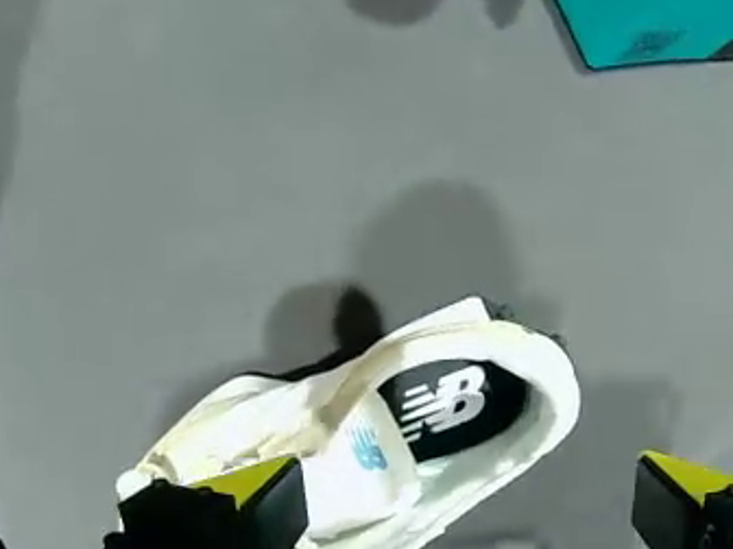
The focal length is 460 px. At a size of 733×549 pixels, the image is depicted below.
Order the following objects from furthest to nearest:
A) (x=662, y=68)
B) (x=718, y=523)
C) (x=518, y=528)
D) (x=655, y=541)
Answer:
(x=662, y=68) → (x=518, y=528) → (x=655, y=541) → (x=718, y=523)

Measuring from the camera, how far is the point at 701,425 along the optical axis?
0.889 feet

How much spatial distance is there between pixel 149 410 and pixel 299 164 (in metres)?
0.193

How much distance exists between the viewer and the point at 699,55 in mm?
281

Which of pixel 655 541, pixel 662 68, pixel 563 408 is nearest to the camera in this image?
pixel 655 541

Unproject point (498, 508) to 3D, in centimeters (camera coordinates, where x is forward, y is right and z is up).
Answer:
(27.3, 8.3, -15.8)

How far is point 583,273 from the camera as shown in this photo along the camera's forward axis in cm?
28.4

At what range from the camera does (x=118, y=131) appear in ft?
0.991

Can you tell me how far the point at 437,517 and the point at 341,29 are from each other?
0.314 metres

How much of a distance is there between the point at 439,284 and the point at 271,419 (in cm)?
13.2

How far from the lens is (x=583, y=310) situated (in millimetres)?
282

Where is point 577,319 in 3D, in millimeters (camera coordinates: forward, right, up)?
(281, 138, -29)

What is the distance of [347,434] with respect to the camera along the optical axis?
0.650 ft

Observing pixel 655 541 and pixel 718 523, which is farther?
pixel 655 541

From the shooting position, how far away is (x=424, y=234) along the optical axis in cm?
28.9

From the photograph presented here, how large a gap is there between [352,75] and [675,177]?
24.9 cm

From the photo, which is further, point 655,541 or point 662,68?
point 662,68

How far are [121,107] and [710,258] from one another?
465 millimetres

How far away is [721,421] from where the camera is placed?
0.270 metres

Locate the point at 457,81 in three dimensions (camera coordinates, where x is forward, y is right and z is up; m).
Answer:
(0.297, 0.057, 0.134)

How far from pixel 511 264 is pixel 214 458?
21.2cm

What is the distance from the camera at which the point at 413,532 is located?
0.186 meters
